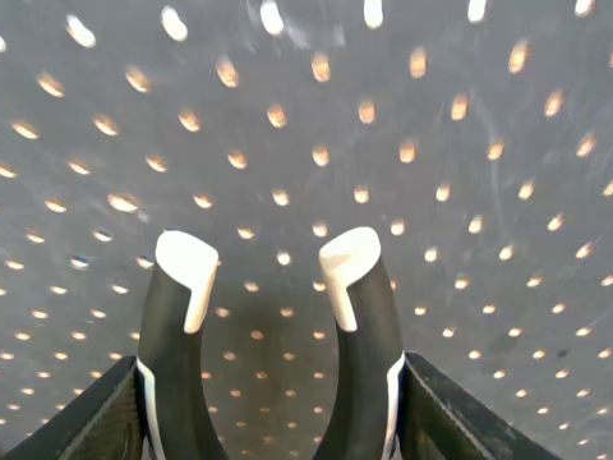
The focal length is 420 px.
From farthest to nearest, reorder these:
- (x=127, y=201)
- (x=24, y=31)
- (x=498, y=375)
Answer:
(x=498, y=375) → (x=127, y=201) → (x=24, y=31)

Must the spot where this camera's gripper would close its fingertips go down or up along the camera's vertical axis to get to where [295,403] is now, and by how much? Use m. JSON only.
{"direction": "down", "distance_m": 0.046}

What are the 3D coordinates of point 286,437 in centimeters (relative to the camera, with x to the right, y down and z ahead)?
(-1.0, 10.7, 21.2)

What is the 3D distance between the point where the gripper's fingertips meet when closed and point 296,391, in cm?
10.2

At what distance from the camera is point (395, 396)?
0.282 feet

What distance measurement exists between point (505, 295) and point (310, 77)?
107 millimetres

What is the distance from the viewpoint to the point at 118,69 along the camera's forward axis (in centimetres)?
10.7

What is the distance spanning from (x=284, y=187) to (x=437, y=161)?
4.6 centimetres

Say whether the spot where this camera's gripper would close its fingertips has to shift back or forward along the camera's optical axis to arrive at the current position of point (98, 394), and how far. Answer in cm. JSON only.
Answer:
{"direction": "back", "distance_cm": 2.1}

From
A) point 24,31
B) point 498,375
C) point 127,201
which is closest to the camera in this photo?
point 24,31

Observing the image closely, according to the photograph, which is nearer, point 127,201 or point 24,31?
point 24,31

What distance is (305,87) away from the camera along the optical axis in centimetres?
11.3

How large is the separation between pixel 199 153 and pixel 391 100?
57 mm

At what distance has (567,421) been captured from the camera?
0.686 ft

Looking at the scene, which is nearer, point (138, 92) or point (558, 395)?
point (138, 92)

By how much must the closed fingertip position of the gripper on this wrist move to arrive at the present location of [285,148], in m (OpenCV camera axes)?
(0.004, -0.060, 0.026)

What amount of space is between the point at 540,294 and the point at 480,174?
5.9cm

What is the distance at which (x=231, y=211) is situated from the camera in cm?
13.3

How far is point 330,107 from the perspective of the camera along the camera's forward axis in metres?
0.116

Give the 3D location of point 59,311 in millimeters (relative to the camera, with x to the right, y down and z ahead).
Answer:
(-99, 33, 156)

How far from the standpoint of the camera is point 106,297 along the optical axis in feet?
0.502

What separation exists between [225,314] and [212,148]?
0.230ft

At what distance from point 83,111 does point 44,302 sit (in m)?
0.085

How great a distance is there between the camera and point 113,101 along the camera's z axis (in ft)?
0.367

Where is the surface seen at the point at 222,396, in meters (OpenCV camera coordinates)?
(-0.039, 0.078, 0.191)

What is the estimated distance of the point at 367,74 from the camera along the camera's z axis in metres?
0.112

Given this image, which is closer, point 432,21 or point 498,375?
point 432,21
